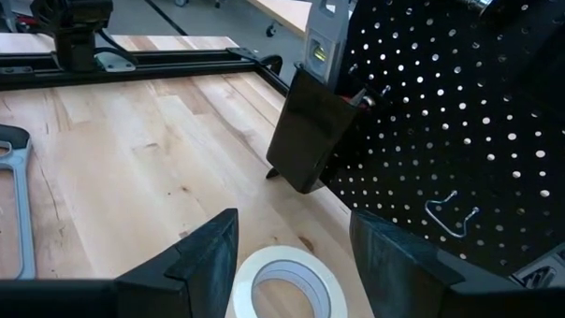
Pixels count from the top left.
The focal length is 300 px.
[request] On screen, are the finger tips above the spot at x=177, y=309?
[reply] Yes.
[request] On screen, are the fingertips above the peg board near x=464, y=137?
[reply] No.
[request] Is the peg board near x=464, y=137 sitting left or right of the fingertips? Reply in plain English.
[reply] Easy: right.
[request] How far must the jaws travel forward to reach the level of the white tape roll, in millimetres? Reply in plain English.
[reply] Roughly 167 millimetres.
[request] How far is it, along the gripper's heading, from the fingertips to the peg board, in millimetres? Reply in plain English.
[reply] Approx. 201 millimetres.
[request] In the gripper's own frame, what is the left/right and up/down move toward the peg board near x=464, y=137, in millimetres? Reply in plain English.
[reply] Shift 190 millimetres to the right and 24 millimetres down.
